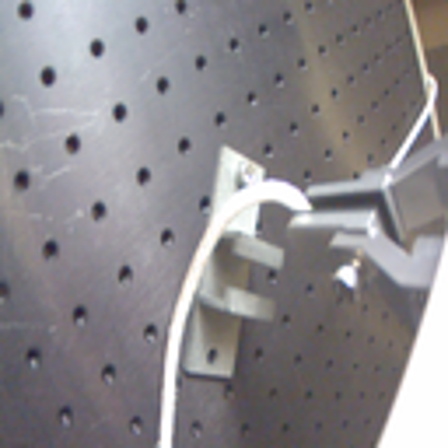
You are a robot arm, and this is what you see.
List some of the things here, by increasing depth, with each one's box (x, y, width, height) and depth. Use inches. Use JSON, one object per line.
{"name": "gray metal bracket", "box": [182, 147, 102, 231], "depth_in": 6.3}
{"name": "black perforated metal board", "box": [0, 0, 424, 448], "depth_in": 6.6}

